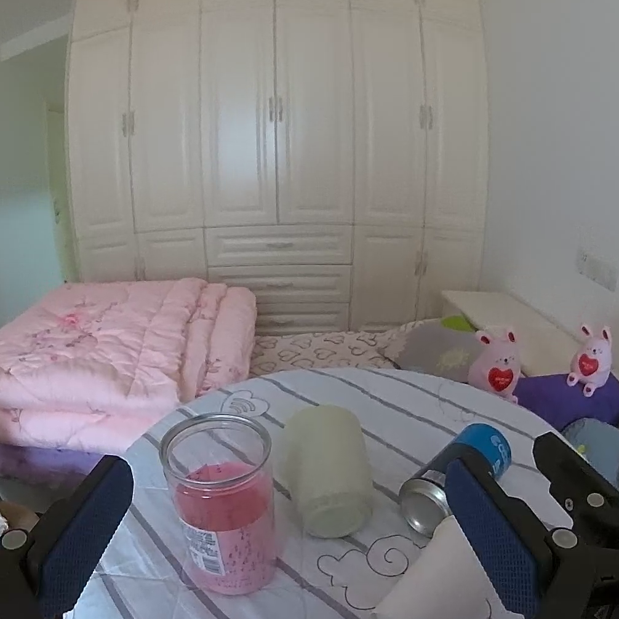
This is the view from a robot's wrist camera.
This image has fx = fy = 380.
**Question:** the pale green frosted tumbler how wide
In inches, please. Leave out the unit.
**Answer:** 2.9

**Question:** What distance separates the pink quilt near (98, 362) from the camera (inches)? Leave out the unit.
**Answer:** 35.9

**Question:** I'm trying to tell which is farther from the camera, the jar near (218, 539) or the pale green frosted tumbler.
**Answer:** pale green frosted tumbler

